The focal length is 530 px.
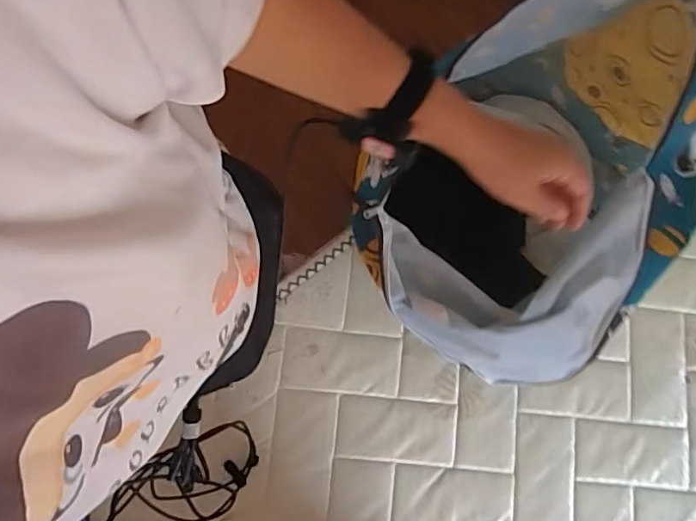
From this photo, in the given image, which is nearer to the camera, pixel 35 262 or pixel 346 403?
pixel 35 262

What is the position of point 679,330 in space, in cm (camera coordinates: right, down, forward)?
(59.3, 12.5, 93.9)

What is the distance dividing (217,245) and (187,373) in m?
0.133

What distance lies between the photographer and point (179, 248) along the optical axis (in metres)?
0.256

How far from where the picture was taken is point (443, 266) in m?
0.683

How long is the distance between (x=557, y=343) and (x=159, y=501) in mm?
633

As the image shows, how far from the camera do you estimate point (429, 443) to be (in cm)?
91.8

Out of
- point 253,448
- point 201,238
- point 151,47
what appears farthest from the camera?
point 253,448

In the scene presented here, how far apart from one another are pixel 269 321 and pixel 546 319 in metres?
0.331

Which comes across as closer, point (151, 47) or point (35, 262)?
point (35, 262)

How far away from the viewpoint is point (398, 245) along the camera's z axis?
2.271 ft

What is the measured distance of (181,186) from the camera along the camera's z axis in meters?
0.286

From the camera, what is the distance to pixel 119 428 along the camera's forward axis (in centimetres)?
34.4

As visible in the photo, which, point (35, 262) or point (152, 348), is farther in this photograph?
point (152, 348)

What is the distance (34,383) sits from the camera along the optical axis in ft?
0.777

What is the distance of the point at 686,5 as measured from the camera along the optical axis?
2.274ft

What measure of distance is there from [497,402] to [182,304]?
76.1 cm

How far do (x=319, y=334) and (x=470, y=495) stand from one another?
377mm

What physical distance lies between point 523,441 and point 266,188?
2.126 feet

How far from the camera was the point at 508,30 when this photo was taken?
70.9cm

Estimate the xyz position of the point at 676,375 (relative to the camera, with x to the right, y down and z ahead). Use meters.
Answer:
(0.573, 0.200, 0.917)

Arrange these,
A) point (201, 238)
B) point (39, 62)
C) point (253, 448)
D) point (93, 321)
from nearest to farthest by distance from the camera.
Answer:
point (39, 62)
point (93, 321)
point (201, 238)
point (253, 448)

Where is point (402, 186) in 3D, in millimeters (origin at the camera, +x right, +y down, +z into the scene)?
(98, -134, 948)
